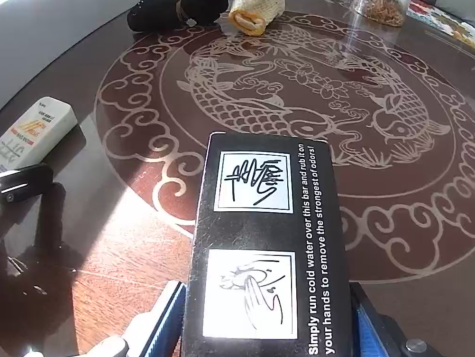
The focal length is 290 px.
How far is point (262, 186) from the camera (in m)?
0.119
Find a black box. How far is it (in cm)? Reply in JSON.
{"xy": [268, 302], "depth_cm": 9.4}
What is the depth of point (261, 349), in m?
0.085
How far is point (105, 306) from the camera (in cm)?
11.9
